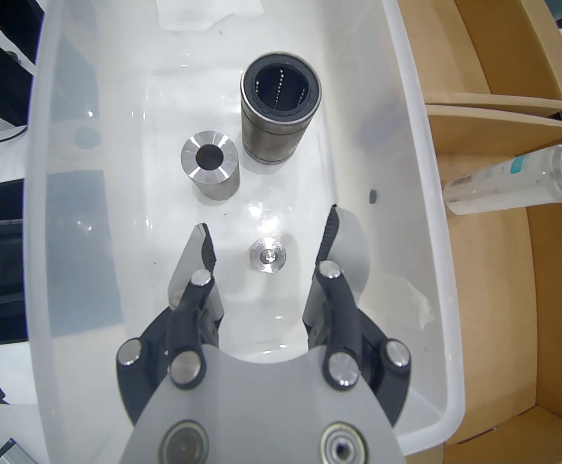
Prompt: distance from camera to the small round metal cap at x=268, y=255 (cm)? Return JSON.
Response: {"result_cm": 18.4}

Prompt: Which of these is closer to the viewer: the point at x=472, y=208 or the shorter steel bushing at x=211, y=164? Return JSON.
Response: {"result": "shorter steel bushing at x=211, y=164"}

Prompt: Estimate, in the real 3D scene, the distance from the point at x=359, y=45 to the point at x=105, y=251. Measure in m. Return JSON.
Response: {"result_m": 0.252}

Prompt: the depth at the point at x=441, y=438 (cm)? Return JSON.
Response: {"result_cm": 9.4}

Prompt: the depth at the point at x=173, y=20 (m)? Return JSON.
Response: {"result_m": 0.150}

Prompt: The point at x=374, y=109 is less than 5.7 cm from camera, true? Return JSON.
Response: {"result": false}

